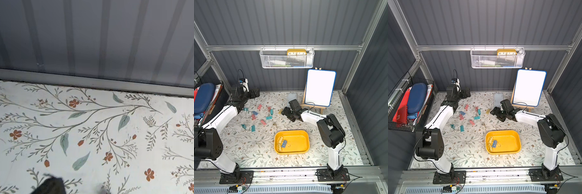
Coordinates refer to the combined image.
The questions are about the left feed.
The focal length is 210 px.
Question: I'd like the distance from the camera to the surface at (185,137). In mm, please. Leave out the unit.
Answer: 374

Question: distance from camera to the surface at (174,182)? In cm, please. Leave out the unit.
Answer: 33.8

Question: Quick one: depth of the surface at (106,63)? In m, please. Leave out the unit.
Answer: 0.430

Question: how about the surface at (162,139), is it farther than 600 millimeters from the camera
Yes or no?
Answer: No

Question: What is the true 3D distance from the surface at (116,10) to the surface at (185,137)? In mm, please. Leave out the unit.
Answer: 243

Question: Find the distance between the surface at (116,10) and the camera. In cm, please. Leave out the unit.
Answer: 33.0

